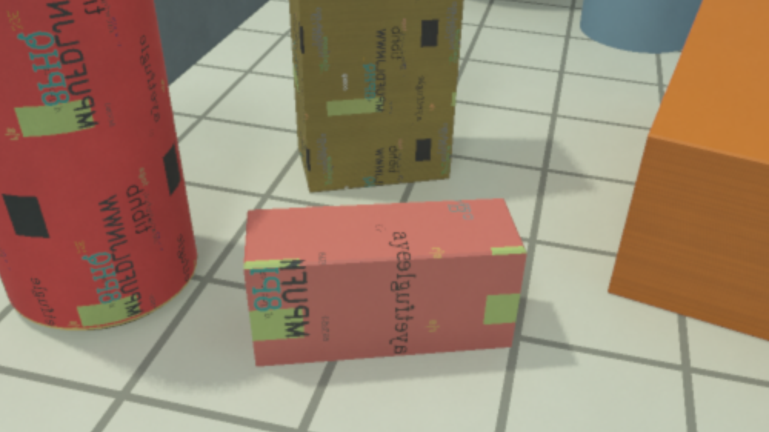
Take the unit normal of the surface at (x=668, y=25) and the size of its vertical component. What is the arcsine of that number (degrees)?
1
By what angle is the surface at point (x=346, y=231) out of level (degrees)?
0
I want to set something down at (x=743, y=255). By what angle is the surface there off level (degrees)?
90
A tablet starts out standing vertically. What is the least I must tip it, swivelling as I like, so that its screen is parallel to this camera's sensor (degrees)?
35
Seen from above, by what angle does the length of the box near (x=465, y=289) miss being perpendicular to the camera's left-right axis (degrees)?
83
